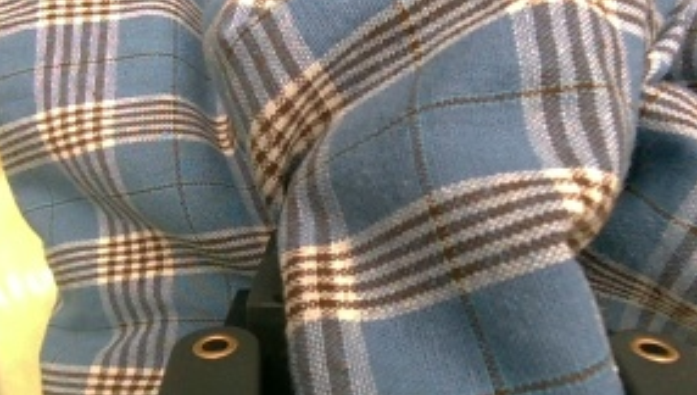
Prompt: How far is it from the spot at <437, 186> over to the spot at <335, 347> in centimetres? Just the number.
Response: 2.3

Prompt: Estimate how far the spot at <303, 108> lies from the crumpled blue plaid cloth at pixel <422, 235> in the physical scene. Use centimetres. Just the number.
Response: 2.9

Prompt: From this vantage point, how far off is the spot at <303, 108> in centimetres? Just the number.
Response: 8.0

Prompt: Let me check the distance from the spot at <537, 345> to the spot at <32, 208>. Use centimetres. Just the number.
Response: 10.5

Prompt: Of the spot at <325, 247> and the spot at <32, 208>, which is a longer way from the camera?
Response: spot at <32, 208>

